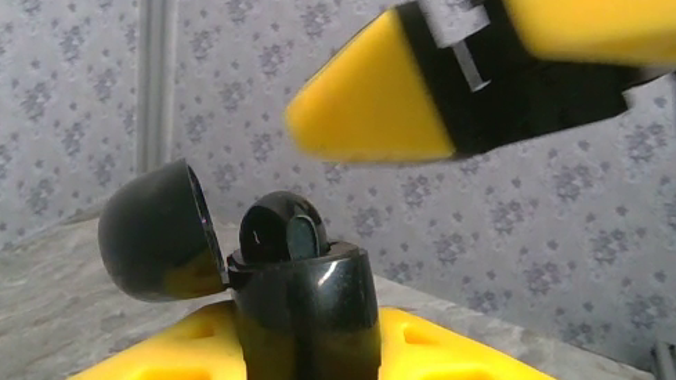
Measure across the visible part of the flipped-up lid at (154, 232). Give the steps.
True size: about 1.9 cm
Edges: (137, 177), (175, 298)
Size in the image = sqrt((175 - 137)^2 + (298 - 177)^2) = 127 px
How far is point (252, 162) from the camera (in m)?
0.812
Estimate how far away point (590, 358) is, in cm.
58.6
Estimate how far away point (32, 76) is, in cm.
65.0
